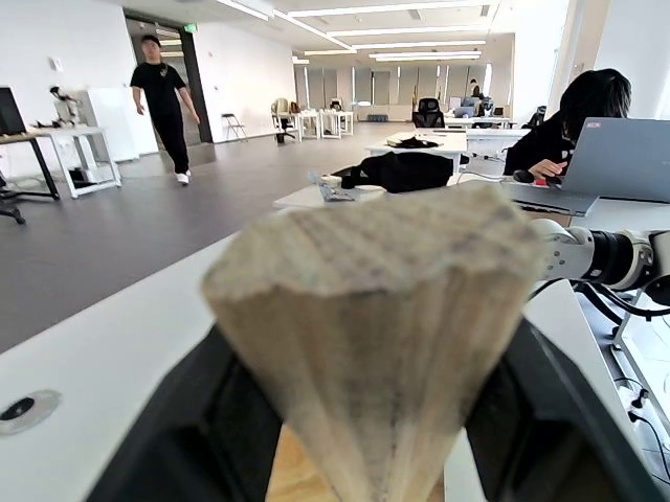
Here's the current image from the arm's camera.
**depth from camera for pixel (398, 465)**
75 millimeters.

**Give the depth of pixel (632, 241) relative to the camera.**
349 millimeters.

**how far pixel (615, 124) from pixel (632, 241)**
805 millimeters.

**Calculate the distance from pixel (331, 455) to pixel (441, 288).**
51 millimeters.

**distance camera pixel (441, 288)**
54 millimeters.

**For my depth test, please say which of pixel (215, 280) and pixel (615, 124) is the farther object.**
Pixel (615, 124).

**Can you tell if pixel (331, 455) is more than 30 millimeters away from the camera? Answer yes or no.**
Yes.

**Find the depth of pixel (559, 185).**
1032 millimeters.

